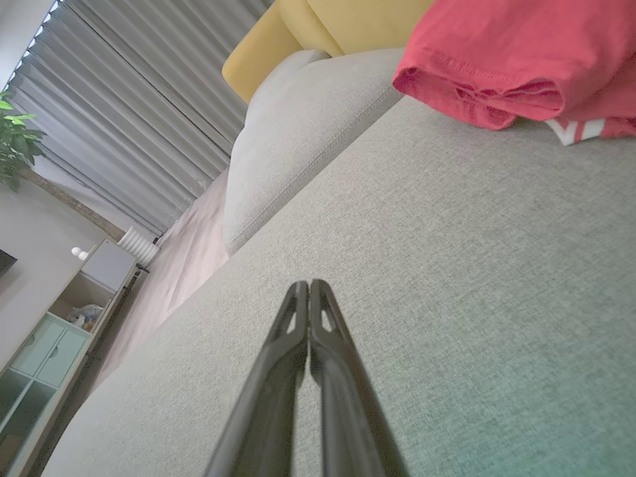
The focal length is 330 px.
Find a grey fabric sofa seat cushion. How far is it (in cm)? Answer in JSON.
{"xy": [339, 95], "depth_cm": 63.2}
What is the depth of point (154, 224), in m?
3.852
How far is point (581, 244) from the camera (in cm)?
13.4
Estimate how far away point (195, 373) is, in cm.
28.9
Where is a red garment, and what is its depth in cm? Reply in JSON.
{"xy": [574, 61], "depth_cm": 14.3}
